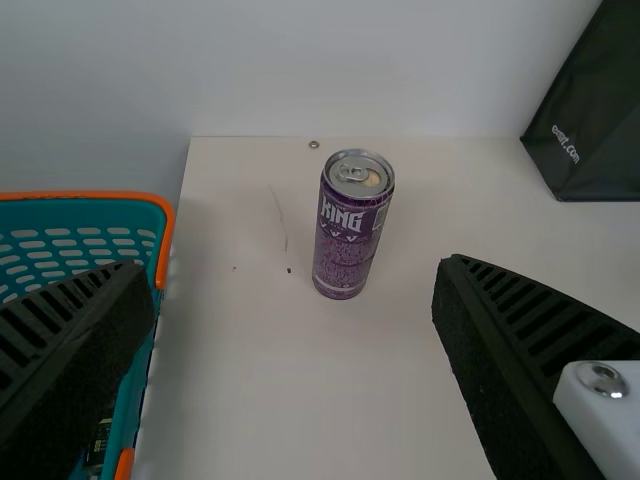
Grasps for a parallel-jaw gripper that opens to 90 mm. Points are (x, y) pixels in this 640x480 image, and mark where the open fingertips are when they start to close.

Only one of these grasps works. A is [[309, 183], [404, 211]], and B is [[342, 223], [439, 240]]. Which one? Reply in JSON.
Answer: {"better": "A", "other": "finger_hits_object"}

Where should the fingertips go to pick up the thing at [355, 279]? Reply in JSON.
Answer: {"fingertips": [[306, 191], [400, 209]]}

